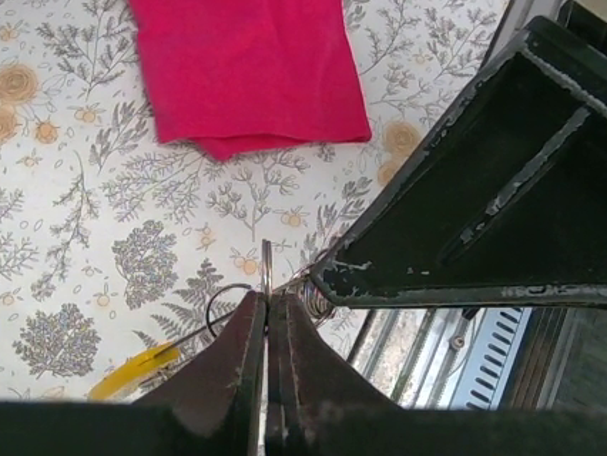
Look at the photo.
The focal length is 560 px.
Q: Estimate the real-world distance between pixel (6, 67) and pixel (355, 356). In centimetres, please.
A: 39.5 cm
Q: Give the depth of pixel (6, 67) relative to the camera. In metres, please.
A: 0.476 m
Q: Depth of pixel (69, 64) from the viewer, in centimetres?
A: 48.9 cm
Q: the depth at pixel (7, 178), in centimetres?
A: 44.7 cm
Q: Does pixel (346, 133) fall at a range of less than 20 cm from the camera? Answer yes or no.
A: no
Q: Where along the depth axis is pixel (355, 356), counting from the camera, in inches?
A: 18.4 in
